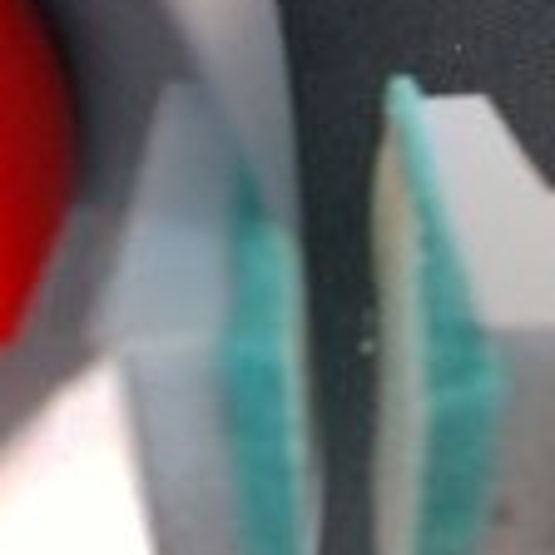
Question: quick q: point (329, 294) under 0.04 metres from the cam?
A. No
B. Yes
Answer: A. No

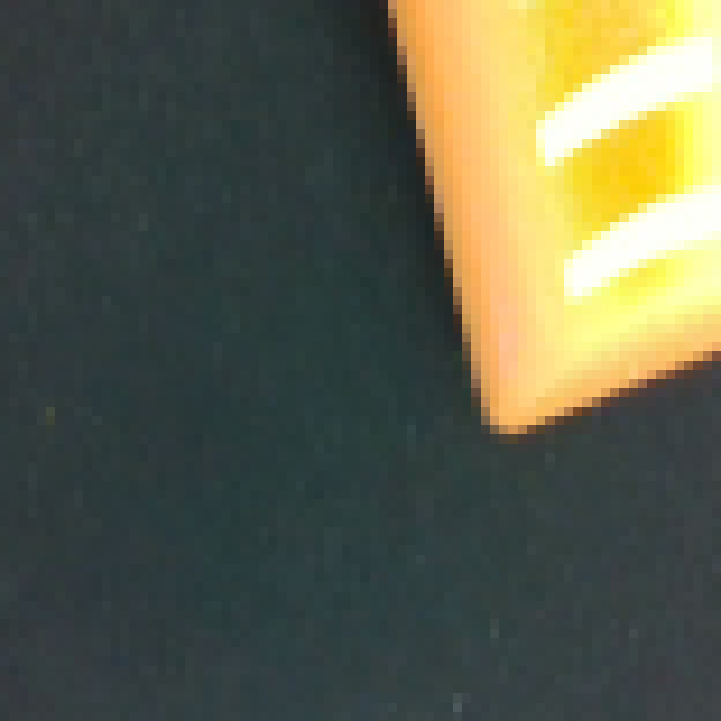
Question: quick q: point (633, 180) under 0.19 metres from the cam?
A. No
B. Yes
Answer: B. Yes

